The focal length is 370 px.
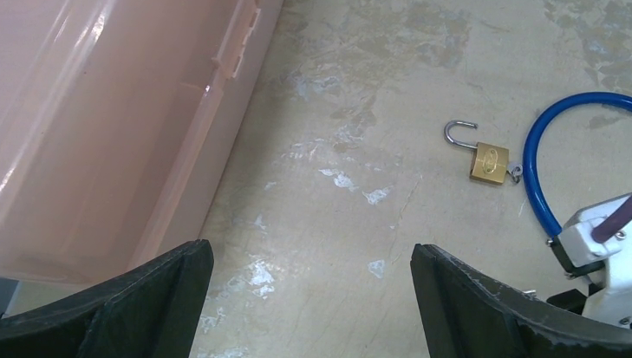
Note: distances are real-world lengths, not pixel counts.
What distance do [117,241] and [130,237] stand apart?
0.036ft

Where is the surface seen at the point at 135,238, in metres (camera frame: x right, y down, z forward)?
(-0.121, 0.040, 0.253)

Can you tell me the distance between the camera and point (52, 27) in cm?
18.9

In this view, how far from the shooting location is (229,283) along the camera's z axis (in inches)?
13.98

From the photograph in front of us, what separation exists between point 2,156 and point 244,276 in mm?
224

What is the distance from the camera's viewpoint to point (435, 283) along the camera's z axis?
0.381ft

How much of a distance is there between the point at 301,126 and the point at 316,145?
26 mm

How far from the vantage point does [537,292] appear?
12.98 inches

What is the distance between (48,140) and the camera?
18.0 centimetres

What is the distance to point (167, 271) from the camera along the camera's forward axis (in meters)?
0.109

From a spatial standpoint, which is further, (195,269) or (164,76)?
(164,76)

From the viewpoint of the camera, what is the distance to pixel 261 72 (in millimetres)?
419

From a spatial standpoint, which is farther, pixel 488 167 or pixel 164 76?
pixel 488 167

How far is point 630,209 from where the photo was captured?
0.172m

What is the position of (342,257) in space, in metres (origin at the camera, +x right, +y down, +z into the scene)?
(0.025, 0.075, 0.354)

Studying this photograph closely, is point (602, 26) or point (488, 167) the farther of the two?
point (602, 26)

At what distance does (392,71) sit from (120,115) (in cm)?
28.5
